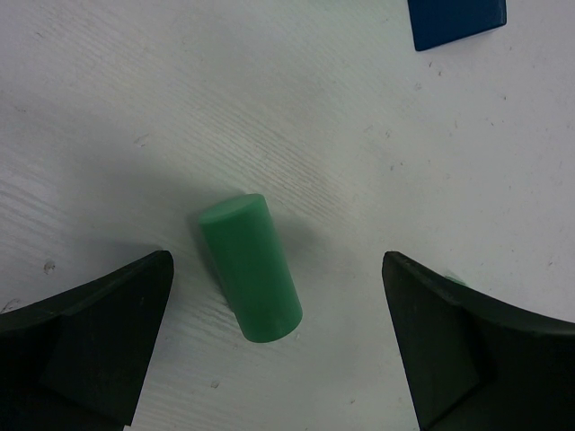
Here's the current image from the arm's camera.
The photo places pixel [154, 103] at a depth of 138 millimetres.
The distance between the lens and pixel [145, 326] is 124 millimetres.
Measured from the camera, pixel [503, 42] is 201 millimetres away.
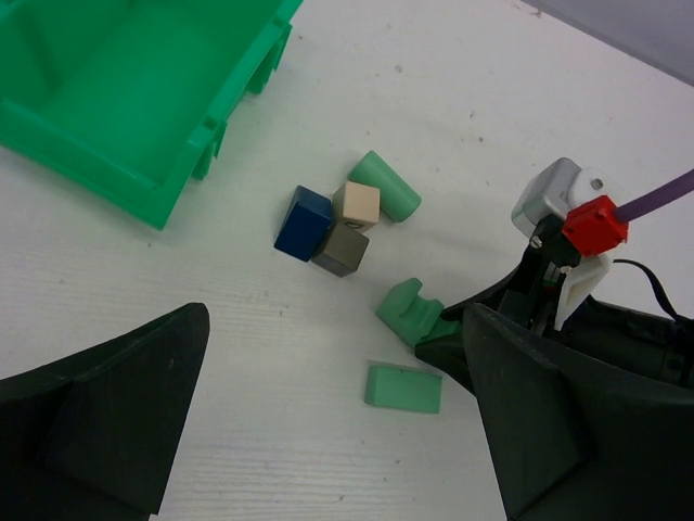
The photo places pixel [387, 281] at a depth of 349 millimetres.
The distance between the lens and pixel [440, 262] is 375 millimetres.
Measured from the camera, pixel [383, 505] is 307 millimetres away.
